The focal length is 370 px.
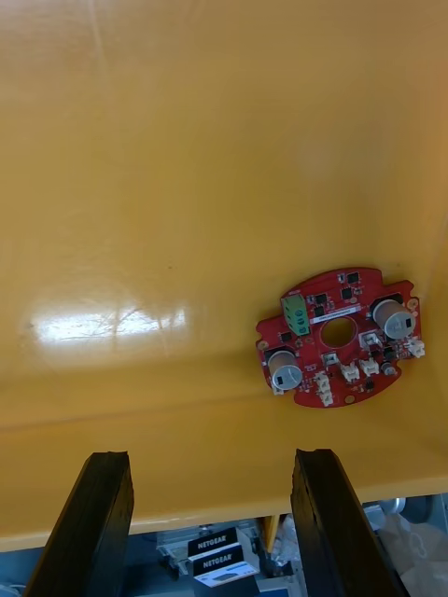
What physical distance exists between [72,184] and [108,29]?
0.192ft

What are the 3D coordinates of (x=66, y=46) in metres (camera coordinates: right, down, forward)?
(-0.052, -0.086, 0.127)

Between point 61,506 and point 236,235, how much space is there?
0.171 m

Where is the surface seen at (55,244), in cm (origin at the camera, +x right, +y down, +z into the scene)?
(-7.3, -2.0, 16.8)

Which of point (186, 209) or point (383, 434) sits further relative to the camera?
point (383, 434)

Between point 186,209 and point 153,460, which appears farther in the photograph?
point 153,460

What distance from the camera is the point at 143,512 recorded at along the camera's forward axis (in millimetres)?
189

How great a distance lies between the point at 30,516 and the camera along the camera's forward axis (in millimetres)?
191

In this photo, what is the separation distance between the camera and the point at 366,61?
13.8 centimetres

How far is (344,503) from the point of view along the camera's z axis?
8.2cm

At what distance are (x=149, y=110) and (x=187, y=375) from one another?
14.4 cm

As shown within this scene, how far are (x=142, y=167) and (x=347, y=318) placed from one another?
0.131 metres

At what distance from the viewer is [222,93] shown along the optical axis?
0.459 feet

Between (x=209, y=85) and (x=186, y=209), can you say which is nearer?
(x=209, y=85)

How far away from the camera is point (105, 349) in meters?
0.204

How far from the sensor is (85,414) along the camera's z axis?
23.0cm

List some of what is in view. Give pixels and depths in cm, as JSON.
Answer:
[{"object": "round red circuit board", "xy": [341, 336], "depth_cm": 20.6}]

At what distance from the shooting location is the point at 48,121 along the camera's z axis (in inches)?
5.51
